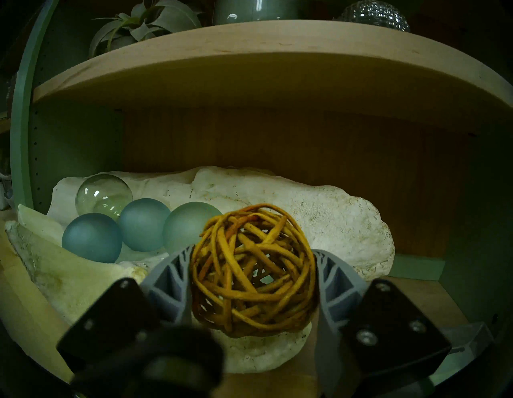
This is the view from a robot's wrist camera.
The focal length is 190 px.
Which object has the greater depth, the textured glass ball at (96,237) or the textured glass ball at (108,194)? The textured glass ball at (108,194)
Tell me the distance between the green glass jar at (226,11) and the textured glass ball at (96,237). 0.376 m
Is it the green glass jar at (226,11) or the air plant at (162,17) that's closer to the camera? The air plant
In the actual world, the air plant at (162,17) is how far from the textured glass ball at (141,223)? 0.296 m
